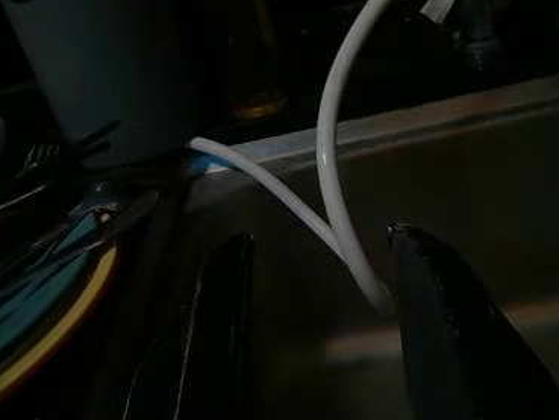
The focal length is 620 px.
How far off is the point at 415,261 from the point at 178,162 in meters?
0.41

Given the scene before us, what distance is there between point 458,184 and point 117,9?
0.956 feet

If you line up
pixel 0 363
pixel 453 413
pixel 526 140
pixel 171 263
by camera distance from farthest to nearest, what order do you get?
pixel 526 140, pixel 171 263, pixel 0 363, pixel 453 413

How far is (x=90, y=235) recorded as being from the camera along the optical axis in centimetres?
32.6

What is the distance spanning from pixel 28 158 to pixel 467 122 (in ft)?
1.07

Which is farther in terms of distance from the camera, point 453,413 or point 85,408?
point 85,408

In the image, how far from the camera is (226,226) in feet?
1.55

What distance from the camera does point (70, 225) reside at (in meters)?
0.35

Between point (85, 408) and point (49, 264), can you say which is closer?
point (85, 408)

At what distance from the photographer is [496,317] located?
0.08 metres

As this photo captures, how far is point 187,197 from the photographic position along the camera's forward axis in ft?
1.54

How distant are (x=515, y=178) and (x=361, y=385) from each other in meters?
0.21

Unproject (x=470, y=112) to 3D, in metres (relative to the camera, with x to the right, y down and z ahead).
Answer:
(0.148, -0.076, 0.472)

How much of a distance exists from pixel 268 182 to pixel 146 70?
124 mm

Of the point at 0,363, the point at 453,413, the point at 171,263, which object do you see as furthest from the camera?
the point at 171,263

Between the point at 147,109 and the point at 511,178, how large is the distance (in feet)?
0.95

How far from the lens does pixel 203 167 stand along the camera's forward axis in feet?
1.60

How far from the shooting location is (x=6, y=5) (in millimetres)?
426

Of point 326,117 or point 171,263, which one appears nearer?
point 326,117

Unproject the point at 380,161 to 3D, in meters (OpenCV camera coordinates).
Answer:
(0.079, -0.039, 0.479)

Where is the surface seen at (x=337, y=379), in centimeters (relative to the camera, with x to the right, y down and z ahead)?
(4.8, 14.1, 52.6)

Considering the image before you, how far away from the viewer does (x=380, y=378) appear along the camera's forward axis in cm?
52.5

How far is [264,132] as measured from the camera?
503 millimetres
